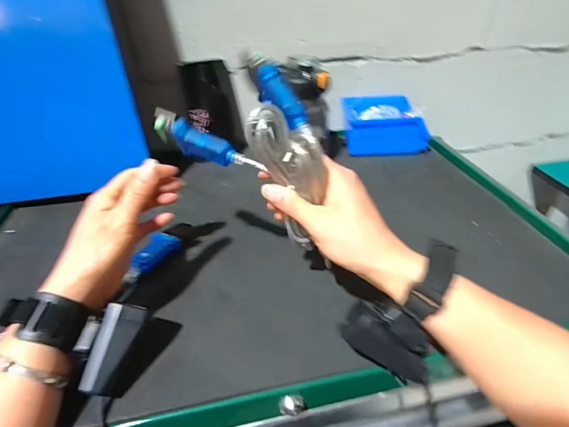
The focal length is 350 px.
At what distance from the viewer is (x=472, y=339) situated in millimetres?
263

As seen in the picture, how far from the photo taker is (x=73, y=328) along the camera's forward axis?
10.69 inches

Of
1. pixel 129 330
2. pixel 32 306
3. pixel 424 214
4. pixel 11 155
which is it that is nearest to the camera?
pixel 32 306

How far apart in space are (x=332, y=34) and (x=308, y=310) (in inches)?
18.02

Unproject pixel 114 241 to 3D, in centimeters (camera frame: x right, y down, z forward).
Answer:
(-14.0, 2.3, 29.3)

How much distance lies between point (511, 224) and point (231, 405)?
1.281 ft

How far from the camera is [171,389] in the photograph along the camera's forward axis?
301 millimetres

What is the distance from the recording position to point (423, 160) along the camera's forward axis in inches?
23.29

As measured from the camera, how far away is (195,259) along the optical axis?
0.43 m

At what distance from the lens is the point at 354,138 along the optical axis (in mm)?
604

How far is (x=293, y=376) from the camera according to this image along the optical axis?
0.31m

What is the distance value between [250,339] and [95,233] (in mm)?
170

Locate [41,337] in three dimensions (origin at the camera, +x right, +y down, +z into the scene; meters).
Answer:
(-0.176, 0.090, 0.257)

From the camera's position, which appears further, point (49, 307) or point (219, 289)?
point (219, 289)

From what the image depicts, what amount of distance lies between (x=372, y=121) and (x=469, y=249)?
0.855ft

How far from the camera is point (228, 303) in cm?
37.0

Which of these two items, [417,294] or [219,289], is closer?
[417,294]

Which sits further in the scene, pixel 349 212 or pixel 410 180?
pixel 410 180

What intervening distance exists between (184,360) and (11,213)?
1.228 ft

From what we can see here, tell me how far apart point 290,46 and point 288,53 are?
0.47 inches

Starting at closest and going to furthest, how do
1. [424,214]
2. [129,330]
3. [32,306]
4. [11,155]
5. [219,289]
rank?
[32,306]
[129,330]
[219,289]
[424,214]
[11,155]

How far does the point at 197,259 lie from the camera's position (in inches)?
16.92

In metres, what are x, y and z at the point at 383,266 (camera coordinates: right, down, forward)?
(0.077, 0.041, 0.275)
